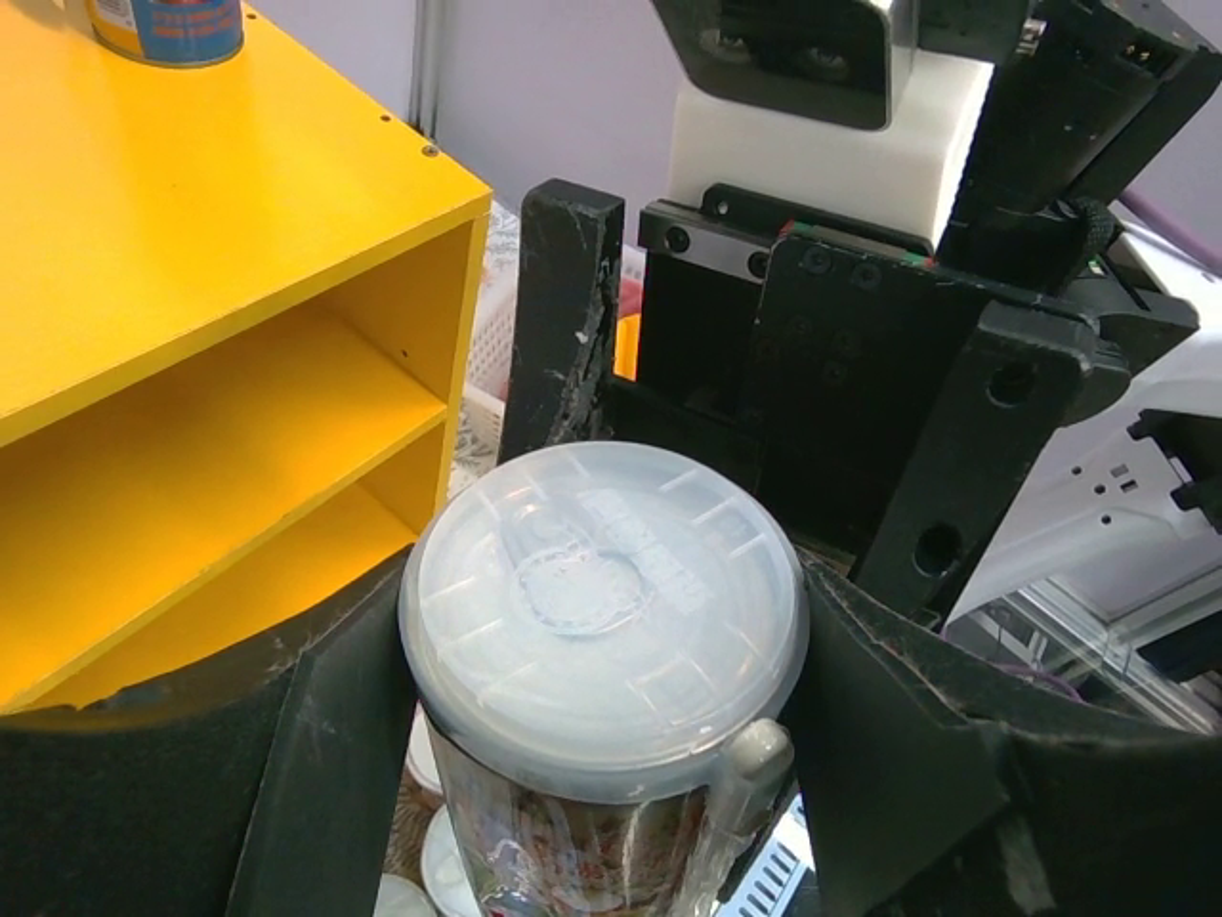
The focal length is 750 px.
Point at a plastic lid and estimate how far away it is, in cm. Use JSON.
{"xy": [604, 612], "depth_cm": 11.3}
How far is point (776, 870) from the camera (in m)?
0.54
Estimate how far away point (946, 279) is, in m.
0.14
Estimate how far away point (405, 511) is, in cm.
59.6
